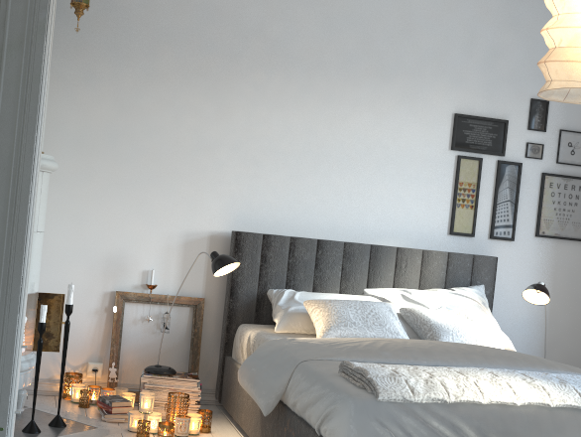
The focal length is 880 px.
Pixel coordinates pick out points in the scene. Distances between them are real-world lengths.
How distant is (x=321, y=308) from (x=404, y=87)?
165 cm

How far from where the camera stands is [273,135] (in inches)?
210

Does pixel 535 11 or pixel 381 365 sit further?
pixel 535 11

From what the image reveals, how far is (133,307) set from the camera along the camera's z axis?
5.11 meters

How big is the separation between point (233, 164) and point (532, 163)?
1.97 m

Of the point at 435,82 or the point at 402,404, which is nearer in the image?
the point at 402,404

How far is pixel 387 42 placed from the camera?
18.1 feet

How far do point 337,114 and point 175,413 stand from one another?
2.09 m

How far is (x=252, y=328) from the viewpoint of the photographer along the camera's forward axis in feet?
16.0

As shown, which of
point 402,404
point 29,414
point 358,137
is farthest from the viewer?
point 358,137

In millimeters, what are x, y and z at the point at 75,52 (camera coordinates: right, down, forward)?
(-1234, -956, 4992)

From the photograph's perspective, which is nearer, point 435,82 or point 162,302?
point 162,302

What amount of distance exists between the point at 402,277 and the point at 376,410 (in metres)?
2.25

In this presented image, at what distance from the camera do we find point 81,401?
4.85 meters

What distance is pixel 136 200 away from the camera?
511 centimetres

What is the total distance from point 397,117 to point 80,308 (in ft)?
7.41

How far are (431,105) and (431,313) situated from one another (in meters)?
1.42

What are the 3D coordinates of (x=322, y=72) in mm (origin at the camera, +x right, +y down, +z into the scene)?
(193, -891, 5401)

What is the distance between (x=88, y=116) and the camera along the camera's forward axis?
16.5 ft

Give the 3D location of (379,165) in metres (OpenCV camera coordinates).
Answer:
(0.55, -0.33, 5.51)

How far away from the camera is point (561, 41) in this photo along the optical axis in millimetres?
2656

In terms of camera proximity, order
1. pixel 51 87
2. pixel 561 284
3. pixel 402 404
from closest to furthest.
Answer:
1. pixel 402 404
2. pixel 51 87
3. pixel 561 284

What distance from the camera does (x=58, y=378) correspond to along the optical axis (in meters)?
5.00
